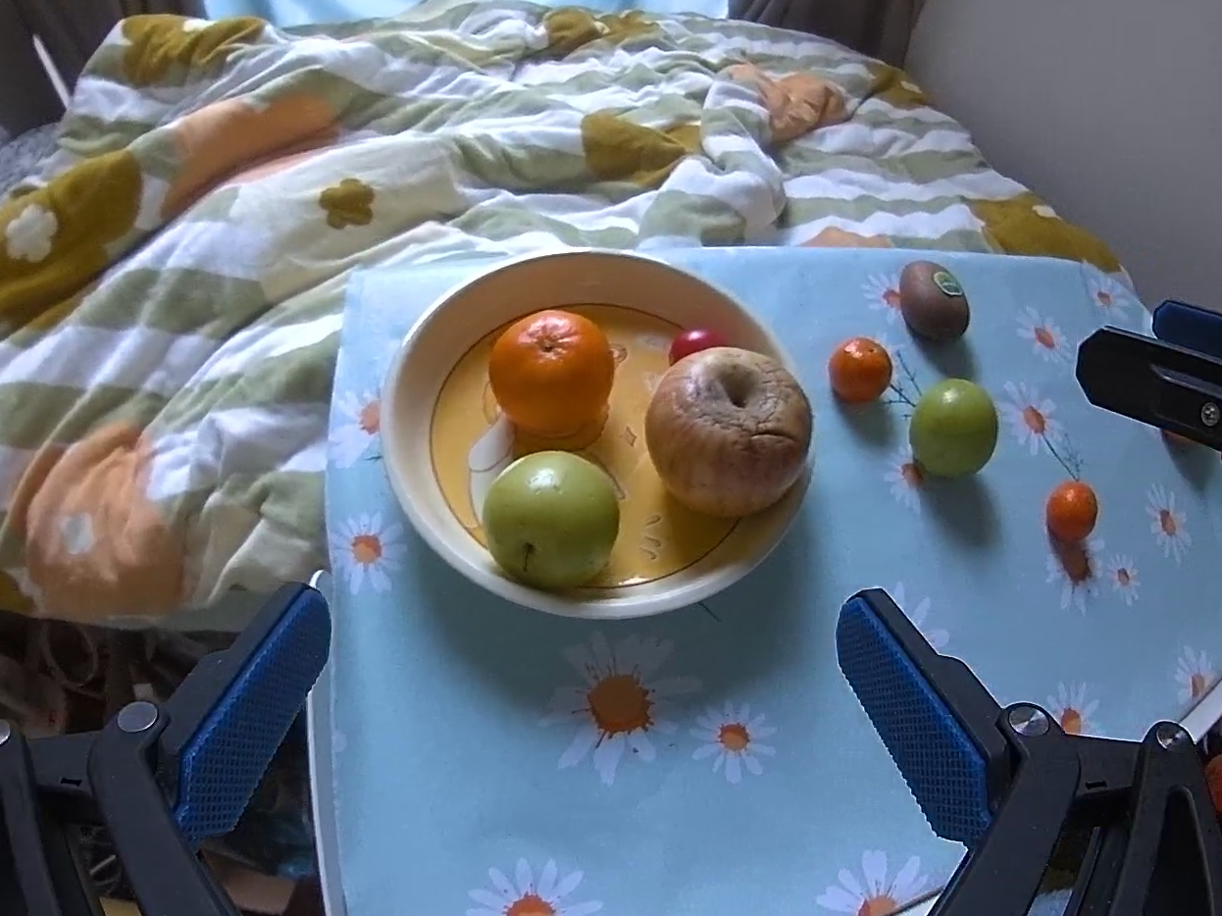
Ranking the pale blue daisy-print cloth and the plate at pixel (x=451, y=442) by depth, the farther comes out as the plate.
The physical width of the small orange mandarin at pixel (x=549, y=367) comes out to 6 cm.
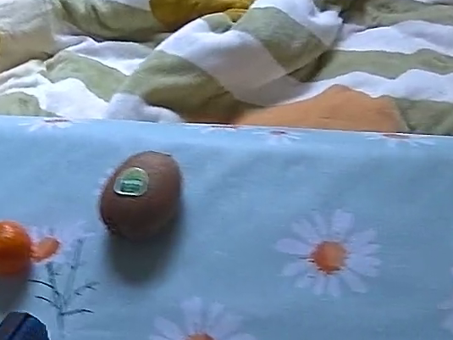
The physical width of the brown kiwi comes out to 5 cm.
